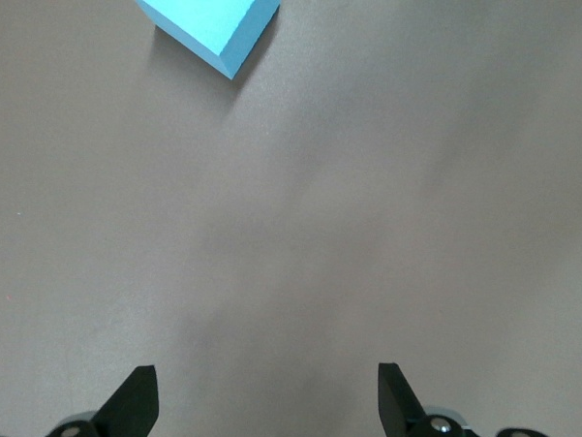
How far is the block at pixel (220, 29) from the end of the gripper fingers in centimetres?
~18 centimeters
